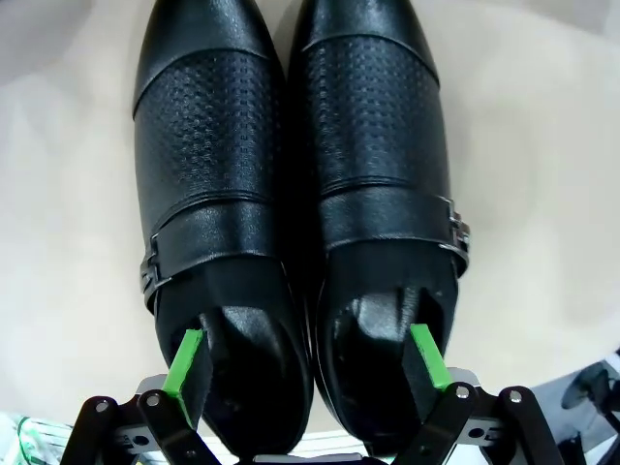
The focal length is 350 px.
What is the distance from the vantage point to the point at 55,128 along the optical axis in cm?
18.3

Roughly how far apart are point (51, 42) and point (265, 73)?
6.50 inches

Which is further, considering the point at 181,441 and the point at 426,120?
the point at 426,120

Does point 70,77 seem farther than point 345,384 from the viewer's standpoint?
Yes

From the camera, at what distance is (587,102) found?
0.667ft

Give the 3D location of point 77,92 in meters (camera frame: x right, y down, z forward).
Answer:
(-0.150, -0.094, 0.178)

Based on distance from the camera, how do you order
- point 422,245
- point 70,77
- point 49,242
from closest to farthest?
point 422,245
point 70,77
point 49,242

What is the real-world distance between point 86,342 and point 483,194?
12.54 inches

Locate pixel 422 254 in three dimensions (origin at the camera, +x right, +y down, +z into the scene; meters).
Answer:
(0.043, 0.006, 0.129)

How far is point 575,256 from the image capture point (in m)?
0.245

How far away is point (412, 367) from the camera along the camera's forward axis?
121mm

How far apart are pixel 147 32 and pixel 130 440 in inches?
7.46

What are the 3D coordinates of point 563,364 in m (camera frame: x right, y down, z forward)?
(0.268, 0.134, 0.285)

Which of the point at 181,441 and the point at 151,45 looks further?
the point at 151,45

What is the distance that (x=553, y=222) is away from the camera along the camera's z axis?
0.232 meters

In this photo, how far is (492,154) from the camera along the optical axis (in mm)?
212

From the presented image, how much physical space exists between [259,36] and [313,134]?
0.062 meters

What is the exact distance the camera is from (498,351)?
265 mm

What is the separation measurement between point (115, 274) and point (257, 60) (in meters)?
0.169

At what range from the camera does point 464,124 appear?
0.205m

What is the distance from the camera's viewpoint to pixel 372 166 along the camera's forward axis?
13.2 centimetres

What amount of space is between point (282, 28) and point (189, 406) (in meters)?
0.195

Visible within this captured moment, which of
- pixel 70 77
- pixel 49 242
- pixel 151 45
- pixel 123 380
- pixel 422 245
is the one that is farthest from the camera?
pixel 123 380
